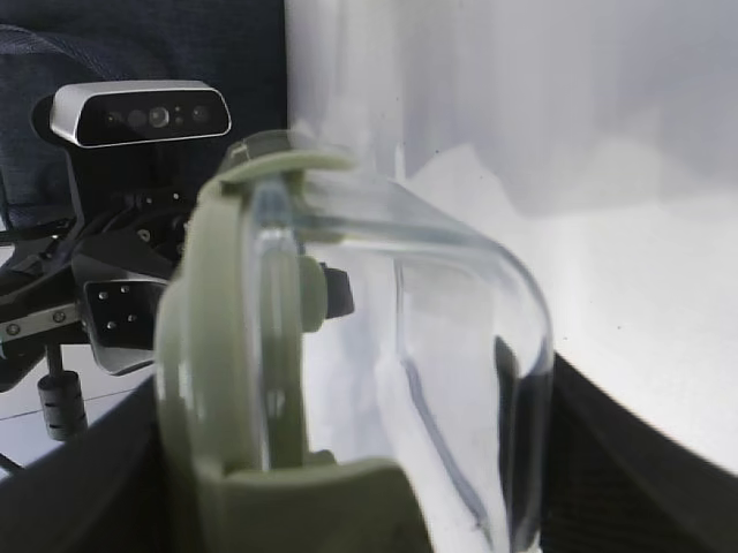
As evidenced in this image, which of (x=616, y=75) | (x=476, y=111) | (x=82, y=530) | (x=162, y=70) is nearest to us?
(x=82, y=530)

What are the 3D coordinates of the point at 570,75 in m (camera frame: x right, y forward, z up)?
(0.071, 0.203, 0.064)

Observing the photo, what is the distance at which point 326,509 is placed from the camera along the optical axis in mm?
70

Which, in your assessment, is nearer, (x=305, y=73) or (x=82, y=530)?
(x=82, y=530)

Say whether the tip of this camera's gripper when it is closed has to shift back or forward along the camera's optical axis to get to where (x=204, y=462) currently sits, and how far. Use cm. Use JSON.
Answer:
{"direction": "back", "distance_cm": 5.3}

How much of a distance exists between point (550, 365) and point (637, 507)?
3.8 cm

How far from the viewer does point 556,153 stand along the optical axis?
0.213 metres

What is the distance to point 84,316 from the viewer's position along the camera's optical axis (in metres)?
0.208

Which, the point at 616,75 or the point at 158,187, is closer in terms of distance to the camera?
the point at 616,75

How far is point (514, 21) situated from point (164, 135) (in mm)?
169

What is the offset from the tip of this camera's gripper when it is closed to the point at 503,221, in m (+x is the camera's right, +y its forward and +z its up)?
(0.057, 0.118, 0.040)

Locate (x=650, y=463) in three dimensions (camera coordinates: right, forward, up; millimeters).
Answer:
(36, 74, -27)

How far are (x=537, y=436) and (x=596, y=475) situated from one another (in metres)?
0.023

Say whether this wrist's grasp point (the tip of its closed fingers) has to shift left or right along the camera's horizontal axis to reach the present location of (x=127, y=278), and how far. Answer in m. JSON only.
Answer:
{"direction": "left", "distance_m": 0.085}

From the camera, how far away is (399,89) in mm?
306

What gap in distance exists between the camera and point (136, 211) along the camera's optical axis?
0.880ft

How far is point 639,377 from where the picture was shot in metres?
0.186

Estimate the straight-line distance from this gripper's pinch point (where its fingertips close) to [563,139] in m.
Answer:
0.132

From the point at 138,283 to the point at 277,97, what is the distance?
0.264 m

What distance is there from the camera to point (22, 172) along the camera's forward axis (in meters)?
0.378

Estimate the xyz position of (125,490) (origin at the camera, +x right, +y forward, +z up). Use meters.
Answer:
(-0.030, 0.070, -0.029)

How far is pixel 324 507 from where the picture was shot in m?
0.069

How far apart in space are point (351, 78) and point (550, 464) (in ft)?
0.975

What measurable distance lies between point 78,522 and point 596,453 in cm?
6.5

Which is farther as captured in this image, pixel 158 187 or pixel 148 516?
pixel 158 187

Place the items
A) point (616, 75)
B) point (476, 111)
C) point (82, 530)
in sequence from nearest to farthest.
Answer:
point (82, 530), point (616, 75), point (476, 111)

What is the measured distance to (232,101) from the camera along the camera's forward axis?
41.4 cm
